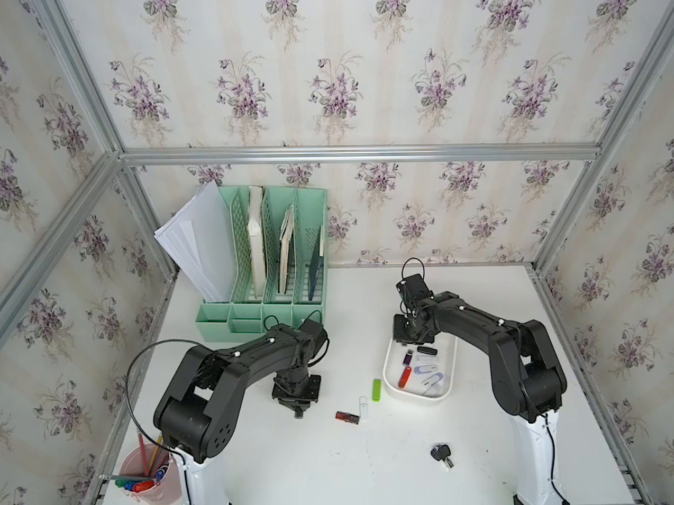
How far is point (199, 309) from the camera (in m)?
1.015
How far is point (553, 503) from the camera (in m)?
0.644
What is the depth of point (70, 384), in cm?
81.9
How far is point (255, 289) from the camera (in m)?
1.099
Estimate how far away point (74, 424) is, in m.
0.824
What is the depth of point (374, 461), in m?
0.861
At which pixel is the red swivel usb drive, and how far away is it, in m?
(351, 418), 0.905 m
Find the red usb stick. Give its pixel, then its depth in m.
(402, 382), 0.962 m
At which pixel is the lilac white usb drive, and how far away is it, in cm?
(438, 378), 97.1 cm
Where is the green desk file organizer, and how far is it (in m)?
(278, 244), 1.013 m
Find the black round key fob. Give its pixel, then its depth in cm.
(441, 452), 83.0 cm
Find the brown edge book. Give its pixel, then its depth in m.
(285, 242), 1.000 m
